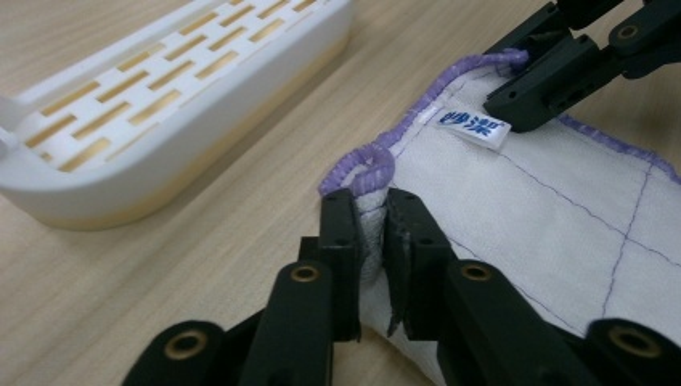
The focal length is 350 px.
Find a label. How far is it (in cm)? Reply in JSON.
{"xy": [481, 129], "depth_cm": 12.3}
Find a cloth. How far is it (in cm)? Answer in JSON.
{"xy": [556, 206], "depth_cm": 11.4}
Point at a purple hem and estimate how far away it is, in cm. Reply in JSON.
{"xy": [371, 156], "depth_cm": 12.4}
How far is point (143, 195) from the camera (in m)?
0.11
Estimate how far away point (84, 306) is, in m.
0.10
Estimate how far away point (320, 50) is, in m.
0.15
